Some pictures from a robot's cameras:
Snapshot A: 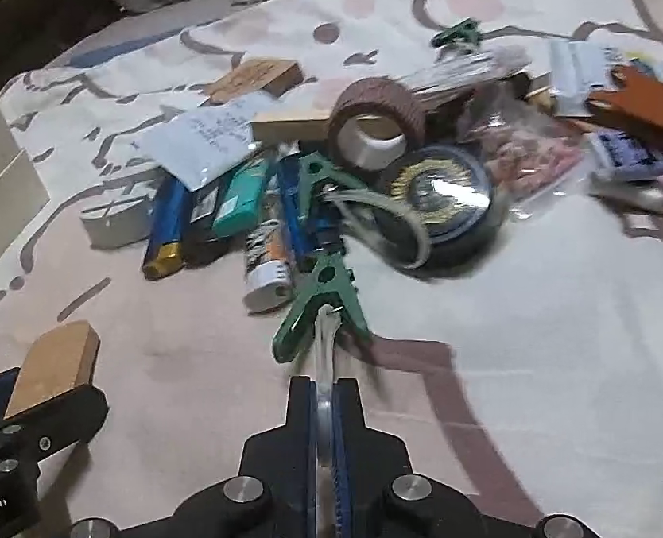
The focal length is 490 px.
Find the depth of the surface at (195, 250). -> roughly 8.9 inches
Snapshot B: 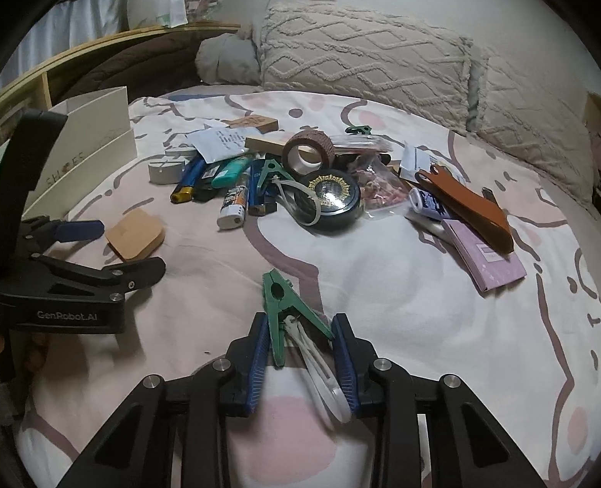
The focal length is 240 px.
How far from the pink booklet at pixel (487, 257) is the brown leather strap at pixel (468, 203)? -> roughly 1.9 inches
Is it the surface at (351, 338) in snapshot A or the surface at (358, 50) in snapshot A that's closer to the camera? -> the surface at (351, 338) in snapshot A
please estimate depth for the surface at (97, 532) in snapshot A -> roughly 2.5 inches
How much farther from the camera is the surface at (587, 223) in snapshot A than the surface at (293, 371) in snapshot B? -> 3.0 inches
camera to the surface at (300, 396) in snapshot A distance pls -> roughly 4.5 inches
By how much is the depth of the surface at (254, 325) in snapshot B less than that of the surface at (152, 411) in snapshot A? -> 2.7 inches
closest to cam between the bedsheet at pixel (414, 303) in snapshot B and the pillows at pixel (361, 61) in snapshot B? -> the bedsheet
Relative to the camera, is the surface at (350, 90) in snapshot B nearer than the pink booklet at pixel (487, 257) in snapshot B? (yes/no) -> no
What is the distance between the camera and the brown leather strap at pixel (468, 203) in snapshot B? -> roughly 6.3 inches
